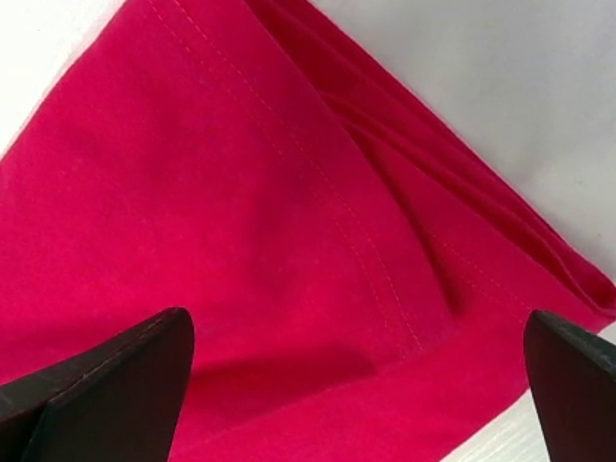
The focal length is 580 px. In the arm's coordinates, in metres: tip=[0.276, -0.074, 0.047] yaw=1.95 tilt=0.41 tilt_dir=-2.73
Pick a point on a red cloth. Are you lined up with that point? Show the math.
Red cloth: pixel (225, 165)
Where the gripper would land: (350, 244)
Error right in the picture ~ -0.038 m
Error up in the picture ~ 0.026 m
Picture right, in the arm's axes = (cos(yaw), sin(yaw)) = (cos(1.95), sin(1.95)) = (-0.370, 0.929)
Picture up, in the arm's axes = (-sin(yaw), cos(yaw)) = (-0.929, -0.370)
Move = error right * picture right + error up * picture up = -0.038 * (-0.370, 0.929) + 0.026 * (-0.929, -0.370) = (-0.010, -0.045) m
New position = tip + move = (0.276, -0.074) + (-0.010, -0.045) = (0.266, -0.119) m
Distance to move = sqrt((-0.010)**2 + (-0.045)**2) = 0.046 m
Lined up (within 0.02 m)? 0.046 >= 0.02, so no
